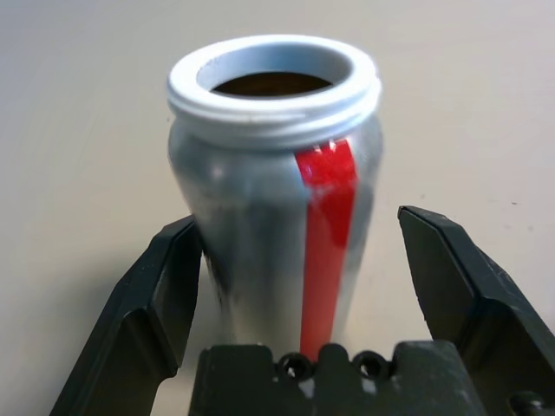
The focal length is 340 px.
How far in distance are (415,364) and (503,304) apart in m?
0.028

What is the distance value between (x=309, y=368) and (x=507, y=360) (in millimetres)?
44

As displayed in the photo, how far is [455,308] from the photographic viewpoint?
0.083 m

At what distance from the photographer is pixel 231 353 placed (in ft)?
0.209

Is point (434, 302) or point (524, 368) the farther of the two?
point (434, 302)

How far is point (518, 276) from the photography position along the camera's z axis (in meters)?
0.172

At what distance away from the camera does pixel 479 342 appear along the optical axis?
7.8 centimetres

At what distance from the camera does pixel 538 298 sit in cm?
16.3

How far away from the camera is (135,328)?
7.8cm

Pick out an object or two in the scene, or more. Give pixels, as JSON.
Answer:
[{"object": "upright uncapped bottle", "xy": [273, 191]}]

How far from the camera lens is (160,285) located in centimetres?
8.4

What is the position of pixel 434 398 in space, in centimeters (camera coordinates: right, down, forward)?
(2.5, 3.1, 5.5)

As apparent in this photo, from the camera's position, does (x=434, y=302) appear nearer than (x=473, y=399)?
No

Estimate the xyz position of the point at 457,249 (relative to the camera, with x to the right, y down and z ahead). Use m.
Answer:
(0.047, 0.010, 0.089)

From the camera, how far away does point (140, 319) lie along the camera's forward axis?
0.078 m
